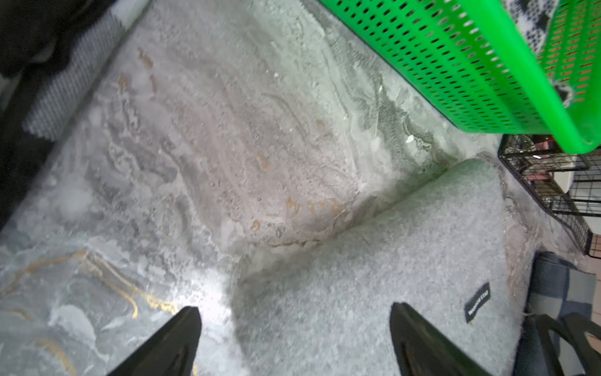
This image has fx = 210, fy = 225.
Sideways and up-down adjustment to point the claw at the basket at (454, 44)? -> Right: 11.4 cm; up: 10.8 cm
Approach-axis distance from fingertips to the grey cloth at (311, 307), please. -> 2.9 cm
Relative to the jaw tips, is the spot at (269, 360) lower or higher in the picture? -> Lower
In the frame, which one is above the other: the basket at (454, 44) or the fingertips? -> The basket at (454, 44)
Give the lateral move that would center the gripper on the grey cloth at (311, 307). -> Right: 1.0 cm
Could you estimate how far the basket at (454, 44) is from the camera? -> 15.1 cm
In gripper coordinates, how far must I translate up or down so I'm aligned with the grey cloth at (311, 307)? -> Down: 3.8 cm
